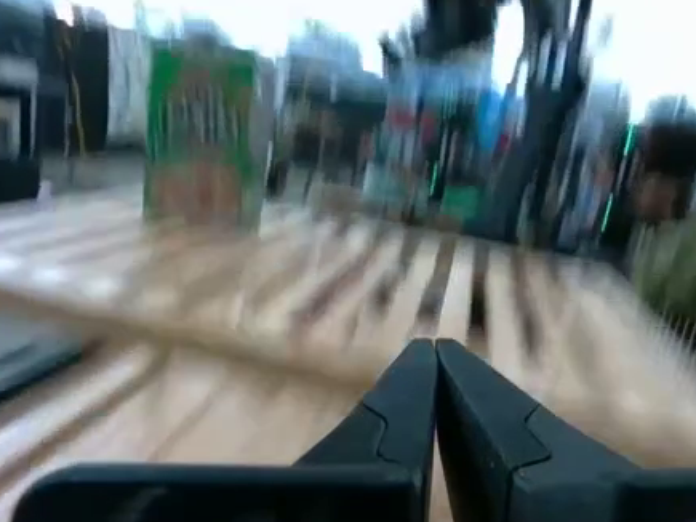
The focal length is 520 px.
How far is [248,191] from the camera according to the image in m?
0.392

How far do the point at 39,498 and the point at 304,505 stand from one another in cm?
1.8

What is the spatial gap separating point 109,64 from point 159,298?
4.860 meters

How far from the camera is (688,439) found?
18.6cm

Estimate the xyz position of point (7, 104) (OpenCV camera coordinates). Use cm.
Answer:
(-233.2, -107.1, 376.8)

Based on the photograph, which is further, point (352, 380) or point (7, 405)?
point (7, 405)

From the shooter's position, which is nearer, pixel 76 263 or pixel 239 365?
pixel 239 365

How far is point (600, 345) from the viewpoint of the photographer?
0.911 ft

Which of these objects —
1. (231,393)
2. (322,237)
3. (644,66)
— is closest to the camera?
(322,237)

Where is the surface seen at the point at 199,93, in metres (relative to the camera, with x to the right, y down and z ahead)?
(-0.101, -0.114, 0.366)

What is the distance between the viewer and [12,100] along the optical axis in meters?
3.785

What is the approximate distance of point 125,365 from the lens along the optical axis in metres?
0.515

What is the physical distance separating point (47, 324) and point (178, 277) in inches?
2.51

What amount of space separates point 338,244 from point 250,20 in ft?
12.582

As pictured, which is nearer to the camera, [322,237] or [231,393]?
[322,237]

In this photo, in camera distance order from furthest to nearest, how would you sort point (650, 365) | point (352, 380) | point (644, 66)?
point (644, 66), point (650, 365), point (352, 380)

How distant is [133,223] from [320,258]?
0.132 metres

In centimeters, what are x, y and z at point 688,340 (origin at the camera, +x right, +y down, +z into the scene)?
(36.6, 8.5, 52.2)

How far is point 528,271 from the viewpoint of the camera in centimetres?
43.4

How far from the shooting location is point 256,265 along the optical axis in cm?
32.5

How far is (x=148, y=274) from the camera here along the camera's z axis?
278mm

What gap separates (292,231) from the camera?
436mm

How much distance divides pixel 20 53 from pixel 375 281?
4397 mm
